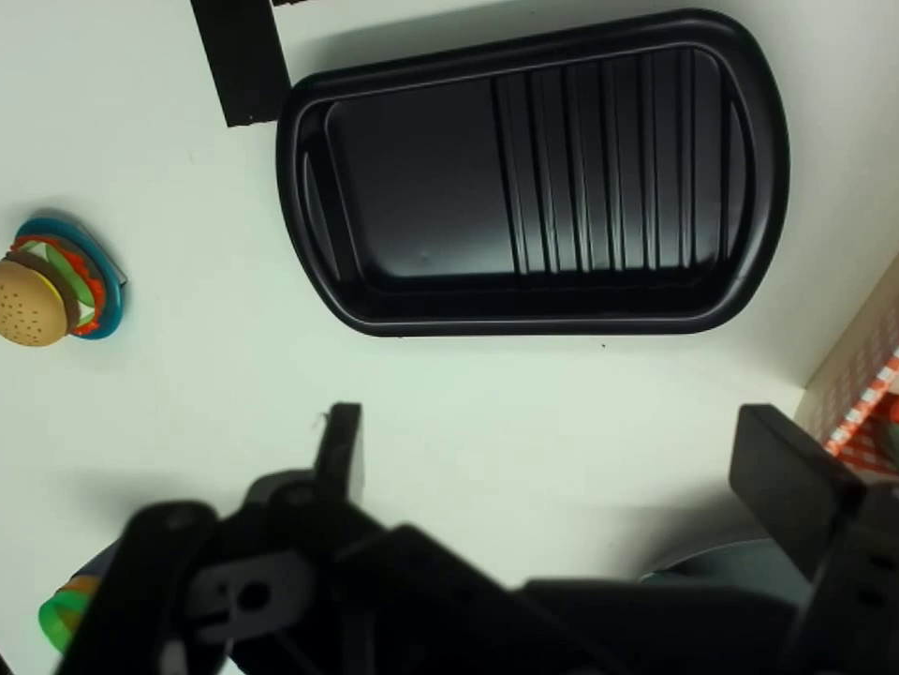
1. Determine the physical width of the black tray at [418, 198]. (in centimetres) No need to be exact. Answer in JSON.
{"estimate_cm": 15}
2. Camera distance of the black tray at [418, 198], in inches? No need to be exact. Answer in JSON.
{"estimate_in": 15}
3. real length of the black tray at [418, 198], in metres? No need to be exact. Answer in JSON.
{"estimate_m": 0.26}
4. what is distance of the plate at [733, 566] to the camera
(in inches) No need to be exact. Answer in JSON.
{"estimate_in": 17}
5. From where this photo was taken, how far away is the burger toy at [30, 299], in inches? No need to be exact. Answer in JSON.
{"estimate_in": 19}
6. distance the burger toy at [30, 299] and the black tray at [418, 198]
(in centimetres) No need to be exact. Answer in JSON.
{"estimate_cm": 28}
